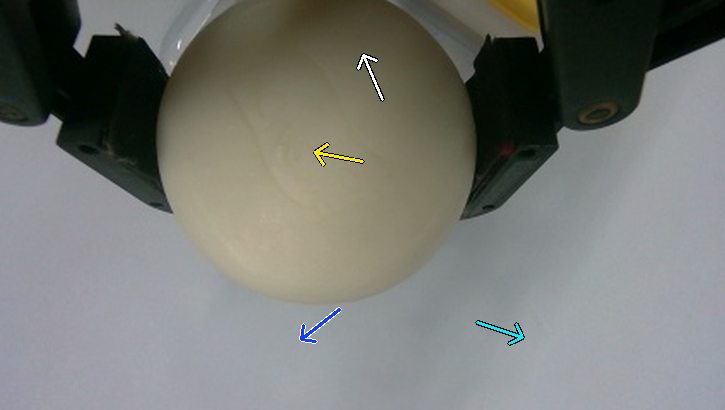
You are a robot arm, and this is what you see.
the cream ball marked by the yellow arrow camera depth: 6.7 cm.
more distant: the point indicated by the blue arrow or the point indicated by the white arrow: The point indicated by the blue arrow.
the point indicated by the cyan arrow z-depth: 17.1 cm.
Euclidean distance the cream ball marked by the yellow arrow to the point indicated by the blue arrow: 11.9 cm.
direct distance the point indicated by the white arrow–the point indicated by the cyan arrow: 15.4 cm.
